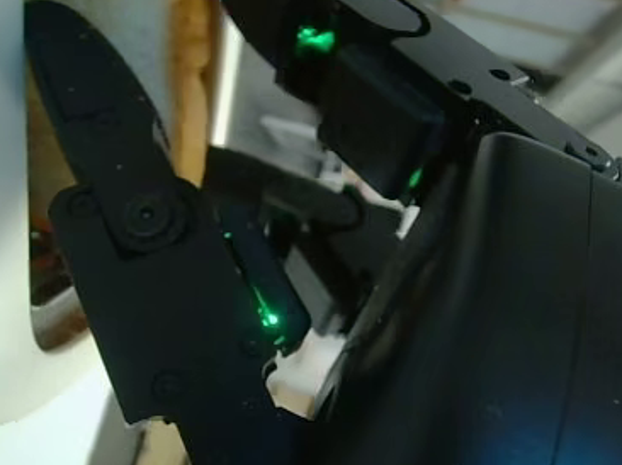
Depth check: is pixel (82, 445) in front of pixel (293, 452) from the camera's point of view? Format: JSON

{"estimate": false}

Depth check: is pixel (85, 426) in front of pixel (265, 430) from the camera's point of view? Format: JSON

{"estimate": false}

Depth check: is pixel (121, 263) in front of pixel (34, 426) from the camera's point of view? Format: JSON

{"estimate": true}

Length of the straight line joining pixel (272, 296) and pixel (85, 426)? I need it in cm. Format: JSON

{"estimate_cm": 56.2}

Along the viewing direction, how far away is pixel (272, 296)? I need it in cm. Format: JSON

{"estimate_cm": 7.7}

How far are pixel (121, 263) and pixel (293, 452) from each other? I need it in cm. Format: JSON

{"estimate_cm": 3.7}

